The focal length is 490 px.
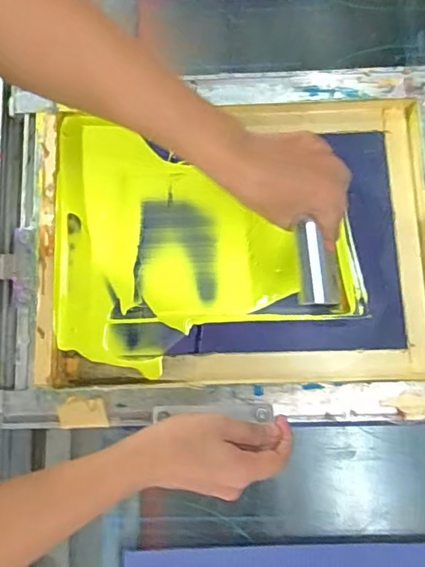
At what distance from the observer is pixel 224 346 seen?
0.546 m

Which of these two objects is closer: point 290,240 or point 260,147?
point 260,147

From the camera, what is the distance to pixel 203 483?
436 millimetres

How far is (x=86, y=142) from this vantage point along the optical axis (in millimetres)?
549

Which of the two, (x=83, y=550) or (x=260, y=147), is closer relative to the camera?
(x=260, y=147)

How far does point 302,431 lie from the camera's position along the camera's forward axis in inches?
21.43

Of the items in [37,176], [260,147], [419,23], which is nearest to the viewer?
[260,147]

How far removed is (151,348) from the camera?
0.540 metres

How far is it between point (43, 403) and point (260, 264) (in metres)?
0.270

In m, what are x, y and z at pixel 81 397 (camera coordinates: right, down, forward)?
(-0.135, 0.115, 0.512)

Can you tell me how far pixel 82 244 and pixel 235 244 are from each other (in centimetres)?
17.2

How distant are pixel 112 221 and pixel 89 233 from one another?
0.096 ft

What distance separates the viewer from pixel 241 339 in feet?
1.796

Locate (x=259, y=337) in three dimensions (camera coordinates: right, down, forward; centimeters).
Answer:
(4.9, 5.7, 54.7)

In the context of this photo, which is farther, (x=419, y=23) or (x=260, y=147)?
(x=419, y=23)

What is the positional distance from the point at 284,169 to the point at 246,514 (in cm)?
35.5

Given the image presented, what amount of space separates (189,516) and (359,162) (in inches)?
16.55

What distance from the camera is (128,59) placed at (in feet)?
1.108

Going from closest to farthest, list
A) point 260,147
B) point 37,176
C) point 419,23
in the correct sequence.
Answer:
point 260,147 < point 37,176 < point 419,23

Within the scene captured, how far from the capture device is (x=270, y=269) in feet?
1.784

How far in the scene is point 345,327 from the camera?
1.807ft

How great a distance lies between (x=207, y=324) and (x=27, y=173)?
10.27 inches

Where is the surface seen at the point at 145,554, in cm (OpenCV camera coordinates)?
(-6.9, 26.7, 51.5)
